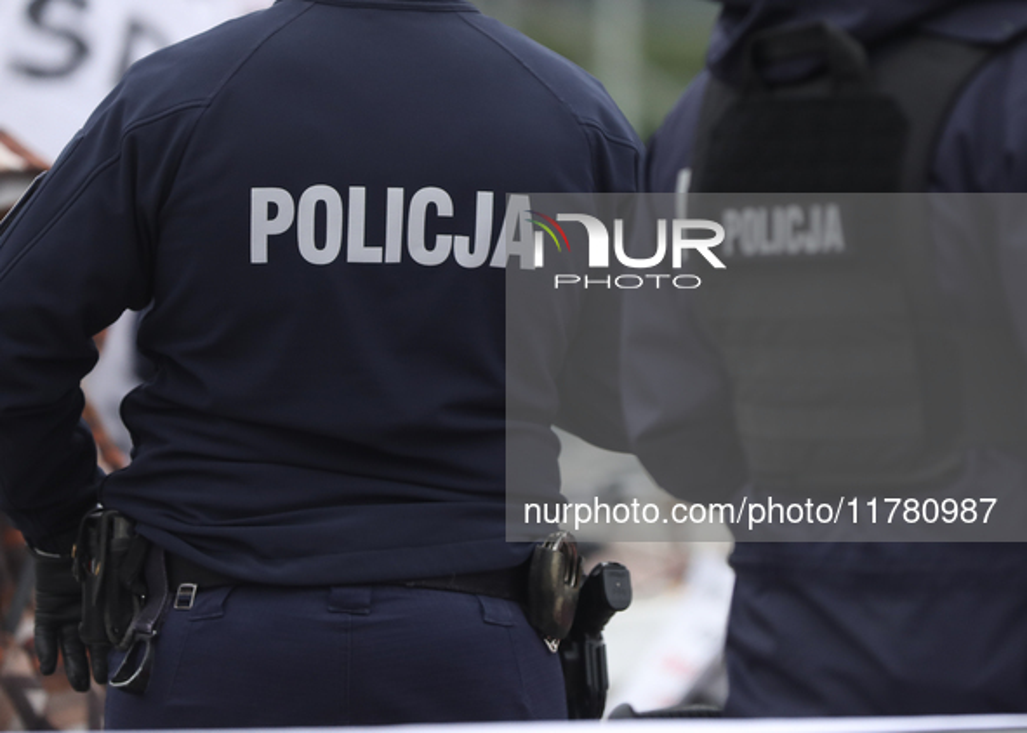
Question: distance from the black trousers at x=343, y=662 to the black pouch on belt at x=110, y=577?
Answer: 0.23 m.

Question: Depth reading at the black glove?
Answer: 1.70 m.

